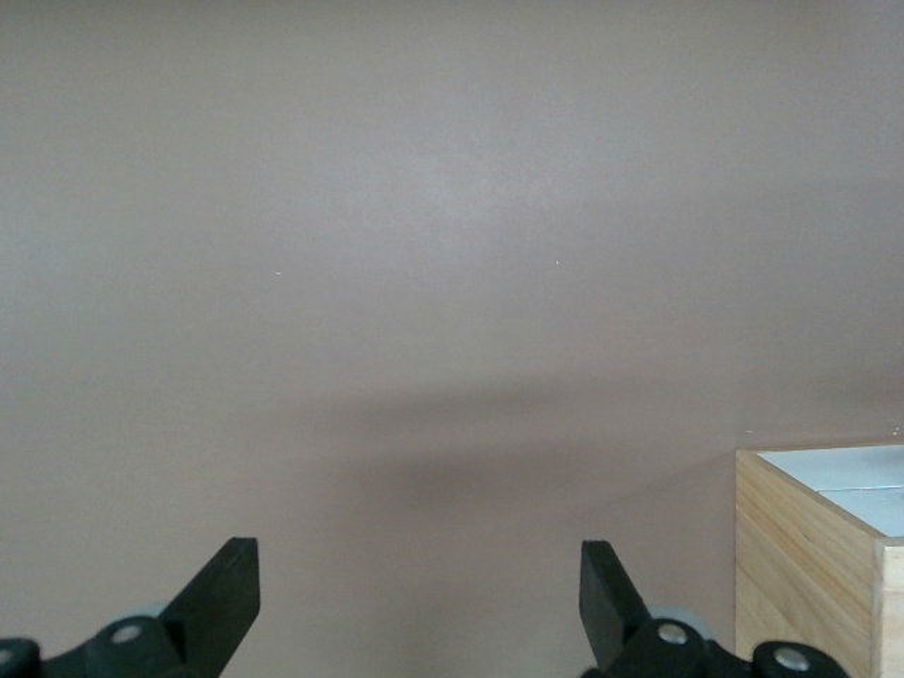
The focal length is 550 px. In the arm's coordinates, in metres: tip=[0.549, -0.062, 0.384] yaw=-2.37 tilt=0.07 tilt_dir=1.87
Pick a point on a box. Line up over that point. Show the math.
Box: at (819, 543)
Spot straight below the gripper: (458, 348)
Gap right in the image ~ 0.288 m
Gap up in the image ~ -0.139 m
Image right, in the arm's axes = (cos(yaw), sin(yaw)) = (cos(-2.37), sin(-2.37)) = (-0.717, -0.697)
Image up, in the arm's axes = (-sin(yaw), cos(yaw)) = (0.697, -0.717)
Move = gap right * image right + gap up * image up = 0.288 * (-0.717, -0.697) + (-0.139) * (0.697, -0.717) = (-0.303, -0.101) m
Target = tip + move = (0.549, -0.062) + (-0.303, -0.101) = (0.246, -0.163) m
Length of the move = sqrt((-0.303)**2 + (-0.101)**2) = 0.319 m
Lined up to begin with (within 0.02 m)? 0.319 >= 0.02, so no
